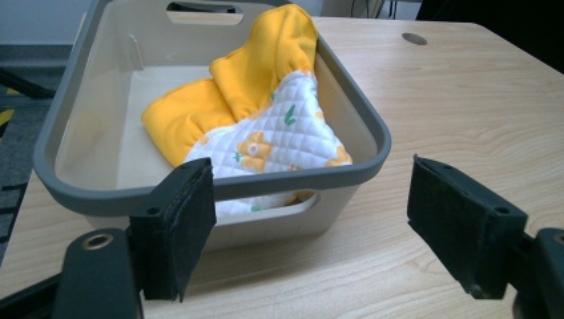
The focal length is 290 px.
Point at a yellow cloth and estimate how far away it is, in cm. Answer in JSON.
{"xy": [210, 103], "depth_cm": 26.0}
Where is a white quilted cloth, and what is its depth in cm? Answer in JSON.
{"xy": [281, 141], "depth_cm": 20.5}
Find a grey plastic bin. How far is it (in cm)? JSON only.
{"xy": [144, 51], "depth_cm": 32.5}
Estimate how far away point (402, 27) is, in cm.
57.3
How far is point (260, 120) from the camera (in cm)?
22.6
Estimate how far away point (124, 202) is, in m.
0.127
